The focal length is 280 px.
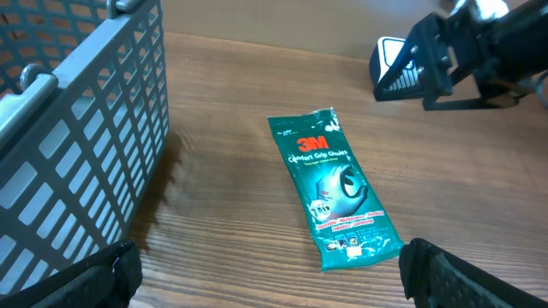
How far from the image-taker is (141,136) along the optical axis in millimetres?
330

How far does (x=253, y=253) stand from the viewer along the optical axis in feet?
1.251

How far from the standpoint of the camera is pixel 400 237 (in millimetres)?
428

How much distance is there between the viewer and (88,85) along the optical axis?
0.201 meters

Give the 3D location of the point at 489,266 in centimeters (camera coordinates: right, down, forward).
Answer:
(32.5, 17.0, 41.7)

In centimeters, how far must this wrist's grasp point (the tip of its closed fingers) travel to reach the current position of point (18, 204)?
16.4

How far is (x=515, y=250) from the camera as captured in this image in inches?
17.34

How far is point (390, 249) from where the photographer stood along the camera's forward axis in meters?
0.394

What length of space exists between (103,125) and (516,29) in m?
0.342

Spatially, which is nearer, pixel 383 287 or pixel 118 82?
pixel 118 82

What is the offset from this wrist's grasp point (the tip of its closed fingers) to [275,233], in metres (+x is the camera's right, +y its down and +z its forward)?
(0.001, 0.080, 0.308)

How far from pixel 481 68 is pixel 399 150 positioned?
1.122 feet

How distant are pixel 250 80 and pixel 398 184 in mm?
369

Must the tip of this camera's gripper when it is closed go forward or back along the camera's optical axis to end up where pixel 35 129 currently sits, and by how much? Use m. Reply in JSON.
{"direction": "forward", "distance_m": 0.064}

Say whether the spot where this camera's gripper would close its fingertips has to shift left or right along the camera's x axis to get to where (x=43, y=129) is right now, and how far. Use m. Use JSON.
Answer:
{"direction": "left", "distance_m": 0.139}

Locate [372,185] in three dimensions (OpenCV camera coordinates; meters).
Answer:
(0.170, 0.053, 0.484)

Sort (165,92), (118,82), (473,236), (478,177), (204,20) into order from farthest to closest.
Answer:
(204,20) > (478,177) > (473,236) > (165,92) > (118,82)

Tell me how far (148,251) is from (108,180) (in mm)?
139

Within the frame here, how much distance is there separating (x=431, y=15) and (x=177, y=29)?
62.5 cm

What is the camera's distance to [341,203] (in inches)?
16.82

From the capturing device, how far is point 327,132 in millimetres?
523

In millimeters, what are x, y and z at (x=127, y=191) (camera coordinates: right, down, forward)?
(-171, 42, 320)

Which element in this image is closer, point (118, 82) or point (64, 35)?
point (118, 82)

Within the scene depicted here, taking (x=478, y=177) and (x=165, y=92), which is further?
(x=478, y=177)

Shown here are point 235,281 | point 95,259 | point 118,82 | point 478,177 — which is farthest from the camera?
point 478,177

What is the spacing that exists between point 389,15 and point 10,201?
74.1 cm

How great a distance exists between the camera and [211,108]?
543 millimetres
